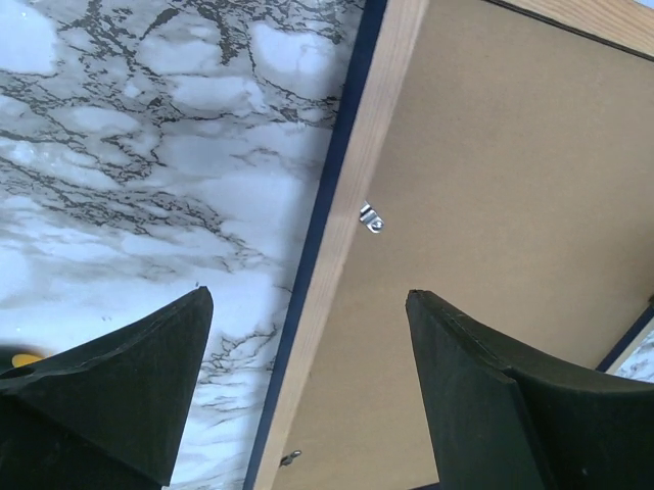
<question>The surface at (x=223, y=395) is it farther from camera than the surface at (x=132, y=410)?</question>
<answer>yes</answer>
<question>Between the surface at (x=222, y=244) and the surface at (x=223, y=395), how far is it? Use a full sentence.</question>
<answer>A straight line from the surface at (x=223, y=395) to the surface at (x=222, y=244) would be 112 millimetres long.</answer>
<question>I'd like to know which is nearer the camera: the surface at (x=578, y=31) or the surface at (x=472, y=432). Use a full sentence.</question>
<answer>Of the surface at (x=578, y=31) and the surface at (x=472, y=432), the shallower in depth is the surface at (x=472, y=432).</answer>
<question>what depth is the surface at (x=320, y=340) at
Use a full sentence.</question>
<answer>The distance between the camera and the surface at (x=320, y=340) comes out to 242 millimetres.</answer>
